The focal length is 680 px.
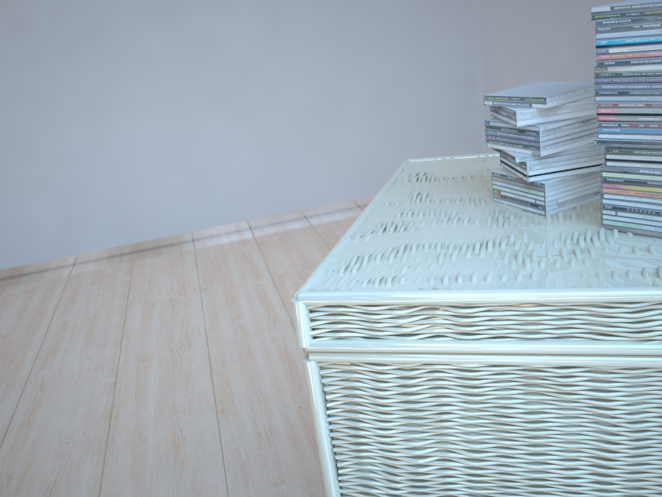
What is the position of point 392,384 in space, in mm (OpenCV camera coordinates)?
(79, 175, 873)

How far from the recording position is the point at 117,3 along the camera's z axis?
2.62m

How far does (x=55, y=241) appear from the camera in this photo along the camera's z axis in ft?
9.28

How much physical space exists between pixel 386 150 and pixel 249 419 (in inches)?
69.2

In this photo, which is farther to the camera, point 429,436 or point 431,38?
point 431,38

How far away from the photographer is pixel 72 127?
2.72 m

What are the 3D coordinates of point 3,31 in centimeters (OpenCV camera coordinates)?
(-122, -81, 257)

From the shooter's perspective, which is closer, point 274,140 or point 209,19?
point 209,19

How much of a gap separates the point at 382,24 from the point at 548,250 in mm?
2195

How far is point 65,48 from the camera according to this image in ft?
8.63

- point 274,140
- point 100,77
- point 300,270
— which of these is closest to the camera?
point 300,270

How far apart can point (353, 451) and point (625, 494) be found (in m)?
0.35

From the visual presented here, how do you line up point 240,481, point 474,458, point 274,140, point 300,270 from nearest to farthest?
point 474,458 < point 240,481 < point 300,270 < point 274,140

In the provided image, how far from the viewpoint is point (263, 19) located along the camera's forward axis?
276 centimetres

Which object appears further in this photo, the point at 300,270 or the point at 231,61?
the point at 231,61

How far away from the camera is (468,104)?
120 inches

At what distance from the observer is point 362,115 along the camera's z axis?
117 inches

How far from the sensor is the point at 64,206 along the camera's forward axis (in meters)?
2.80

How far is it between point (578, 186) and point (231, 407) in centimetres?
96

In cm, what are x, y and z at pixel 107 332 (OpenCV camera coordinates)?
(-70, 26, 214)

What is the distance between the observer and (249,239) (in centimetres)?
285

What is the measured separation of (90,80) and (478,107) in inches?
65.3

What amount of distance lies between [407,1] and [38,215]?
176 centimetres
